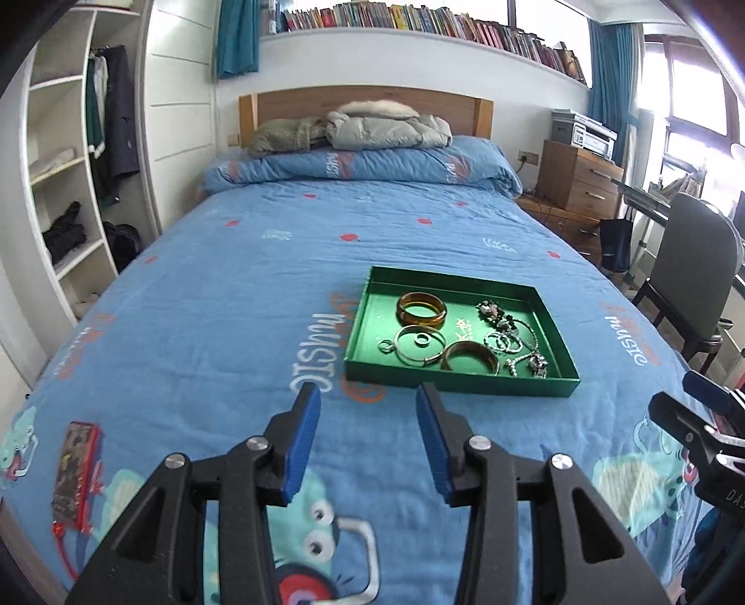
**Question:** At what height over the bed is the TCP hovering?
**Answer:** 6.2 inches

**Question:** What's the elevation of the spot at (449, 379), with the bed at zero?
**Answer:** 1.0 inches

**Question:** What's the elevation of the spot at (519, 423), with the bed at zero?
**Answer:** 0.0 inches

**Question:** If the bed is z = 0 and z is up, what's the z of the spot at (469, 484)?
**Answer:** 7.4 inches

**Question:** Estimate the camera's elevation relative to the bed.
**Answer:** 10.5 inches

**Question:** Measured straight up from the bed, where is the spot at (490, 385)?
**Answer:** 0.8 inches

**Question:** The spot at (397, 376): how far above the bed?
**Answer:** 0.8 inches

